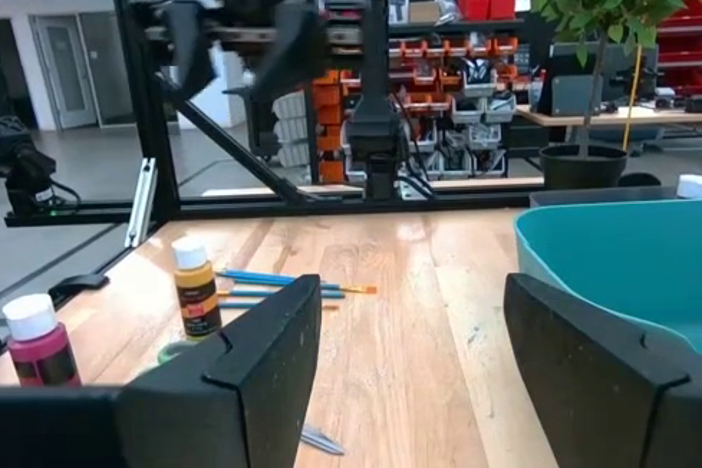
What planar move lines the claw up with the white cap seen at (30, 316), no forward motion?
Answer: 0.197 metres to the left, 0.088 metres down
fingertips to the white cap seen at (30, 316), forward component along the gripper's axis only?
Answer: 0.123 metres
